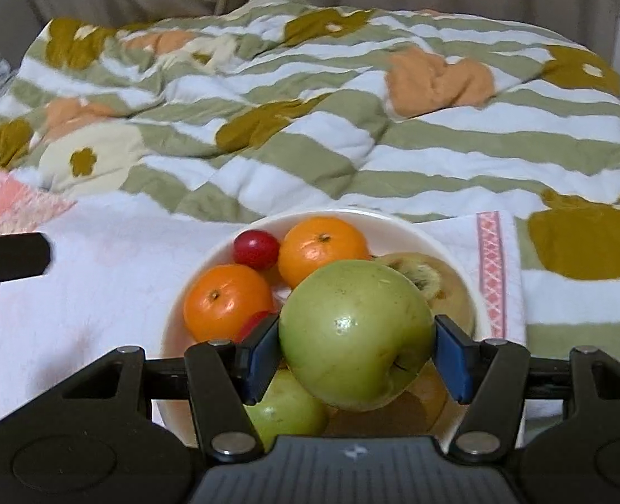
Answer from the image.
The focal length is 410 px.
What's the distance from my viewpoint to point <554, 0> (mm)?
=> ~938 mm.
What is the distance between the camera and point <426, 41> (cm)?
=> ~85.3 cm.
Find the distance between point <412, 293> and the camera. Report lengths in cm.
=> ~12.5 cm.
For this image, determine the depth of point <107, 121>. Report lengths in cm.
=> ~79.3 cm.
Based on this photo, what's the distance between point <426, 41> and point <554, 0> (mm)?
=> ~554 mm.
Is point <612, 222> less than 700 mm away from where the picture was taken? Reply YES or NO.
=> YES.
